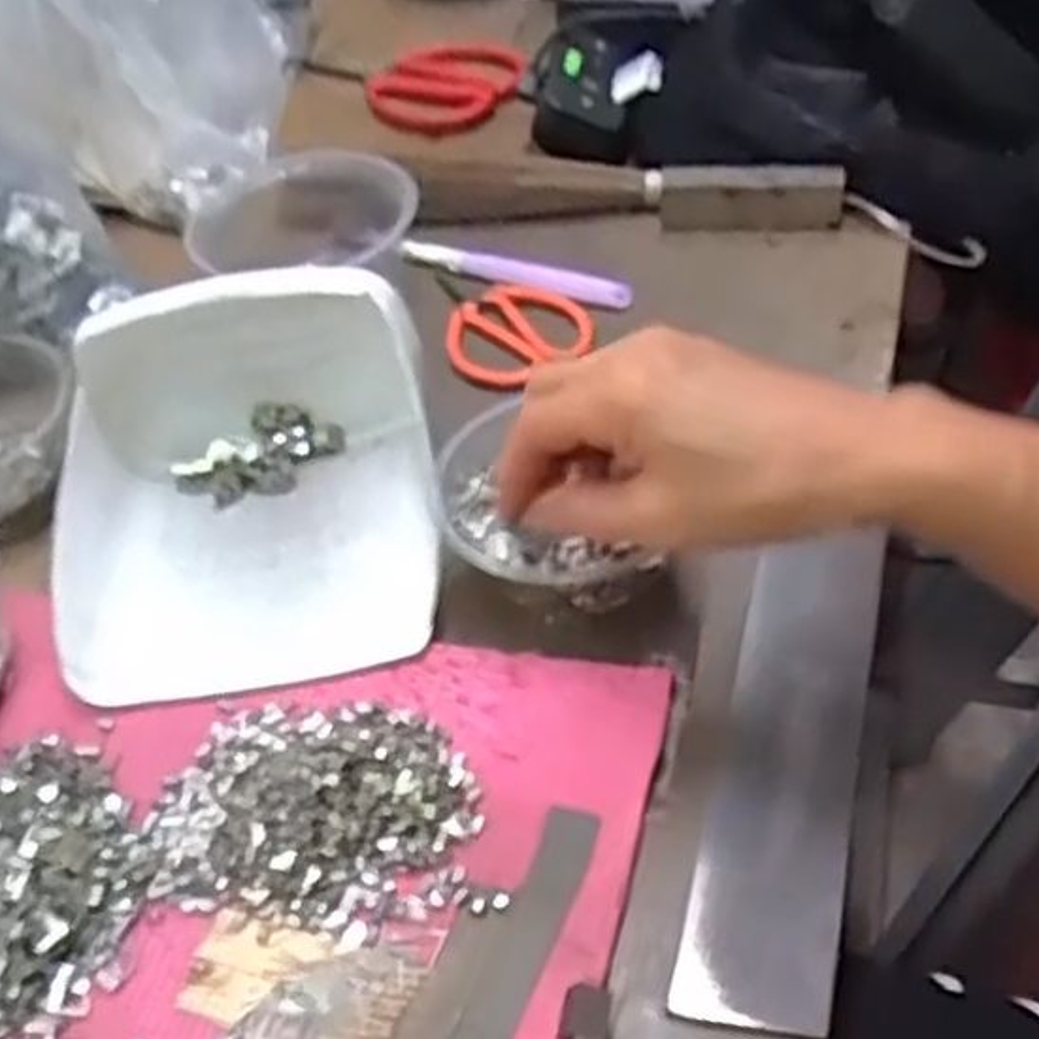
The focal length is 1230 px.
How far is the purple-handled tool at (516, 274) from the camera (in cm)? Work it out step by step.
Edges: (401, 247), (633, 299)
Actual span across the line of sight ≈ 12.7 cm
Span in pixels = √((633 − 401)² + (299 − 247)²) = 238 px
Depth = focal length × actual span / span in pixels = 1230 × 12.7 / 238 = 65.6 cm
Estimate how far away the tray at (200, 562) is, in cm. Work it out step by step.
Edges: (245, 272), (245, 692)
Actual span across the line of sight ≈ 17.4 cm
Span in pixels = 692 − 272 = 420 px
Depth = focal length × actual span / span in pixels = 1230 × 17.4 / 420 = 51.0 cm
